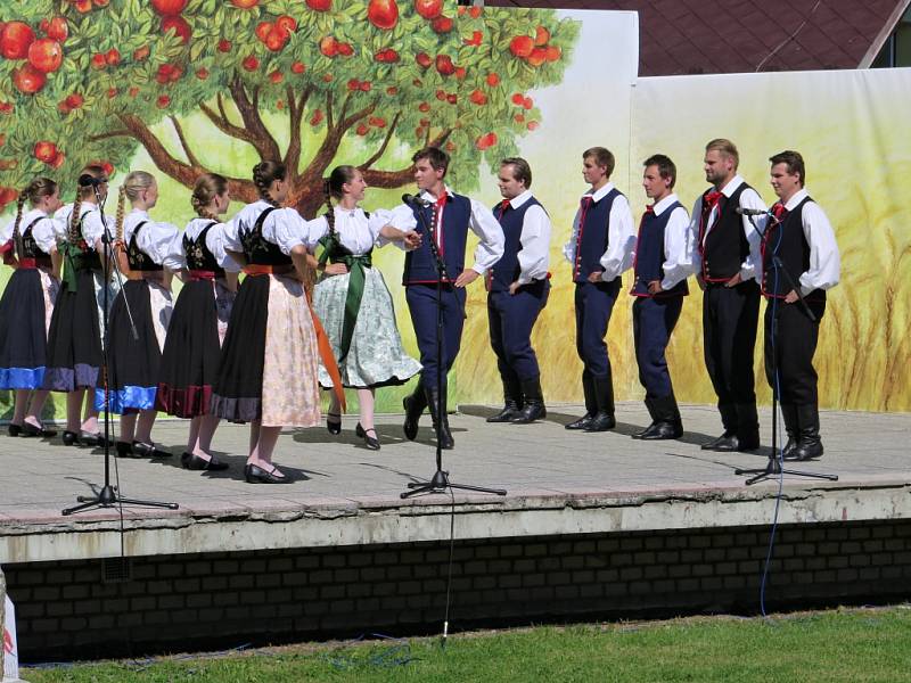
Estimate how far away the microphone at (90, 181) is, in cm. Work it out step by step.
Edges: (77, 179), (104, 182)
True size across the view ≈ 12.3 cm
Apparent size = sqrt((104 - 77)^2 + (182 - 179)^2) = 27 px
Focal length ≈ 3280 px
Depth = focal length * true size / apparent size = 3280 * 12.3 / 27 = 1494.2 cm
